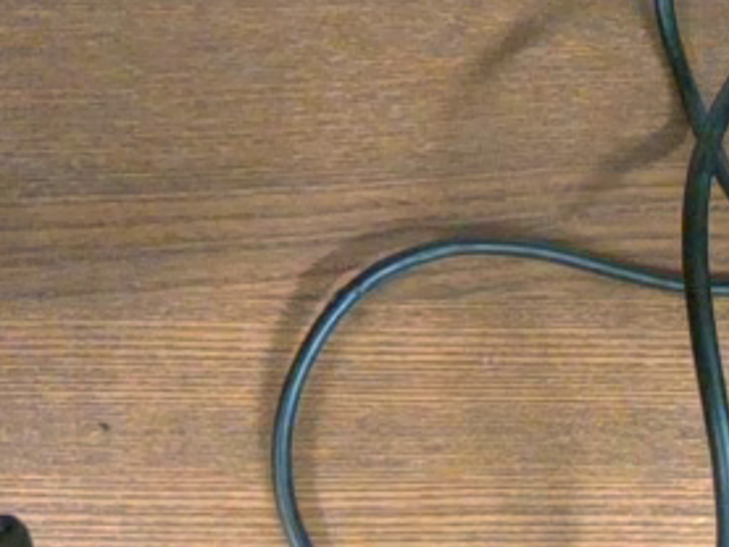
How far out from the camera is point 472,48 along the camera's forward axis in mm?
276

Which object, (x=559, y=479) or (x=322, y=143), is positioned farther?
(x=322, y=143)

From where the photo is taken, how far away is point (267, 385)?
25.4 cm

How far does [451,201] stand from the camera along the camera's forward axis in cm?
26.3

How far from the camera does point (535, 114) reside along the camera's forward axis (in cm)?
26.8

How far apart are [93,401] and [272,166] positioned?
0.087 m

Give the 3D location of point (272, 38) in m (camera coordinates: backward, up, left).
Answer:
(-0.283, 0.077, 0.029)

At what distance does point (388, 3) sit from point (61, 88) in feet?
0.354

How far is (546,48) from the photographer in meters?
0.274

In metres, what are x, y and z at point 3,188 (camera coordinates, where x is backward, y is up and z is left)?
(-0.277, 0.026, 0.110)

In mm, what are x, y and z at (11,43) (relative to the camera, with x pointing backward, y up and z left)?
(-290, 75, 113)

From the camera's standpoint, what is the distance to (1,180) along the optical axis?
0.278 m

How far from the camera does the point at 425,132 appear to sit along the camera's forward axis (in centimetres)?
26.9

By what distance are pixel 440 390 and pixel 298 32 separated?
12.5 centimetres

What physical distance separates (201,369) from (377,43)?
0.385ft

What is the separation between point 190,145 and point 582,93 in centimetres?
12.5

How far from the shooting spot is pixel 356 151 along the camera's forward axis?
27.0 centimetres

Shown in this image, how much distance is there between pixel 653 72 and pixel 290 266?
132 millimetres

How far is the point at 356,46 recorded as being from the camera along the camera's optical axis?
280mm

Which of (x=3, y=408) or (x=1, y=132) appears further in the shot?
(x=1, y=132)
